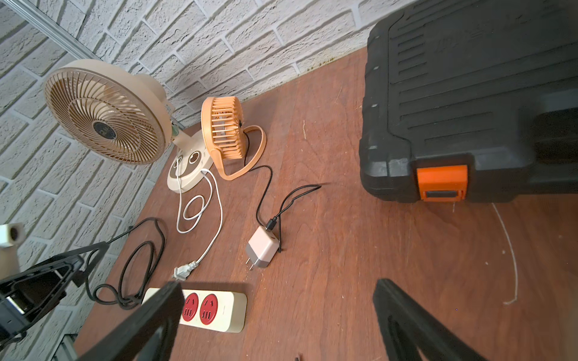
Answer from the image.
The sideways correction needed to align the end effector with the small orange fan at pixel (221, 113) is 11.4 centimetres left.
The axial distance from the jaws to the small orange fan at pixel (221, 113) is 33.5 centimetres.
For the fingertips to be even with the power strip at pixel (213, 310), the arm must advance 12.2 centimetres.
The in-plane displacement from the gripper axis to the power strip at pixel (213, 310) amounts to 9.8 centimetres left and 20.8 centimetres down.
